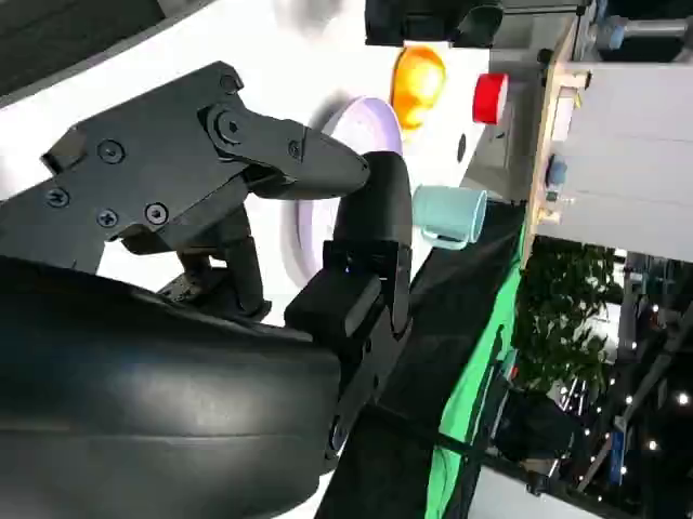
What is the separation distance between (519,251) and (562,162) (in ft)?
3.820

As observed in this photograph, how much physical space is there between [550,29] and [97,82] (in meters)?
2.152

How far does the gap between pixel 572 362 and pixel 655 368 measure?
1109 mm

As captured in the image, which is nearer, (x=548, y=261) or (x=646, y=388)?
(x=548, y=261)

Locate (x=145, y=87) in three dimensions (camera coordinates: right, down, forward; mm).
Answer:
(-103, -91, 215)

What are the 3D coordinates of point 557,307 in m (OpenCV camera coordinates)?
(1.852, 0.389, 3.728)

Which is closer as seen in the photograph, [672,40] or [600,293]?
[672,40]

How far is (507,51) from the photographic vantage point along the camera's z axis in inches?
73.99

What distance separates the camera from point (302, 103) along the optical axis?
333 millimetres

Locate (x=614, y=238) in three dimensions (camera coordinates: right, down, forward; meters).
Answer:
(1.488, -0.142, 2.342)

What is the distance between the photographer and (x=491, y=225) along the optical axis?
1126mm

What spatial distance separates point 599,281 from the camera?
359.1cm

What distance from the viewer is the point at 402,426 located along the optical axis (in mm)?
824

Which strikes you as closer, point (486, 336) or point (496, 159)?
point (486, 336)

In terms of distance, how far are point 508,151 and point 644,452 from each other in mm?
3925

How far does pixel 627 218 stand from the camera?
222.1cm

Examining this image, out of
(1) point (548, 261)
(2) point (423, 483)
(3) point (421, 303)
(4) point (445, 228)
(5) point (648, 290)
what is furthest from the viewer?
(5) point (648, 290)

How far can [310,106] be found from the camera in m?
0.343

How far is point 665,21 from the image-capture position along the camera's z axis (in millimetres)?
1920

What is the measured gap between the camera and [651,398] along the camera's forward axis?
4219mm

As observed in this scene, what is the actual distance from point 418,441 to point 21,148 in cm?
80.2

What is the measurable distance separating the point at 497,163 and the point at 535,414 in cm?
173.5

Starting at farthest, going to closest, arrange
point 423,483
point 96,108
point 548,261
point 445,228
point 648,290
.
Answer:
point 648,290 → point 548,261 → point 423,483 → point 445,228 → point 96,108
